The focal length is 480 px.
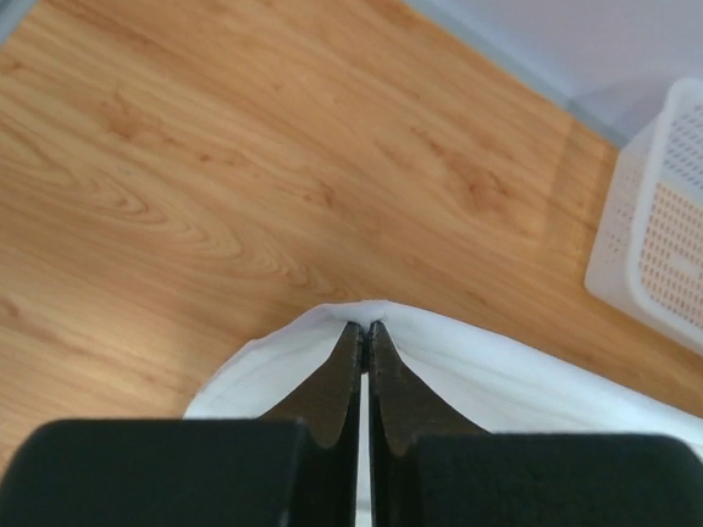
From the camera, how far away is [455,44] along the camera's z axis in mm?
527

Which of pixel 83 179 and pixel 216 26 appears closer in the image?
pixel 83 179

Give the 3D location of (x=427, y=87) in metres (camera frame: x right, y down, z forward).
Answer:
(0.082, -0.188, 0.507)

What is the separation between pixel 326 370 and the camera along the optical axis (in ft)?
0.338

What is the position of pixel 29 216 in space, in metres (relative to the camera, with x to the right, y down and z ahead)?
(-0.251, -0.037, 0.378)

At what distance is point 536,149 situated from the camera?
536 millimetres

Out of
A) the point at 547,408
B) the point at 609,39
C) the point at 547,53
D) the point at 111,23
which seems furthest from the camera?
the point at 547,53

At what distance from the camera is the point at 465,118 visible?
0.514 metres

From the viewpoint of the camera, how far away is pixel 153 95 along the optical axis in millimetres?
421

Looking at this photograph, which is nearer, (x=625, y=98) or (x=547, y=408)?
(x=547, y=408)

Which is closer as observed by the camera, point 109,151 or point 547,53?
point 109,151

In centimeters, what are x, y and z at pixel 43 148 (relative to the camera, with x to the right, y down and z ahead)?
(-24.7, -9.2, 38.9)

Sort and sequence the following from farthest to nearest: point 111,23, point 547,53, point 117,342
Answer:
point 547,53, point 111,23, point 117,342

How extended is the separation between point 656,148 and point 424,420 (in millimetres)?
520

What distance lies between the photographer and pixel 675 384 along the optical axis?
53.9 centimetres

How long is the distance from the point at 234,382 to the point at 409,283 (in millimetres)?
185

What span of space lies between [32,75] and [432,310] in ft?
1.310

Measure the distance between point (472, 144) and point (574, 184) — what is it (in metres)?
0.137

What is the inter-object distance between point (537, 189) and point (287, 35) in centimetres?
31.0

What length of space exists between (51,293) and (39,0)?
0.246 m

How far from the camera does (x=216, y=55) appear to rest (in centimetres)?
44.4

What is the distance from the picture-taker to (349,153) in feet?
1.534

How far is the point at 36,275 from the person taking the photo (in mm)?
372
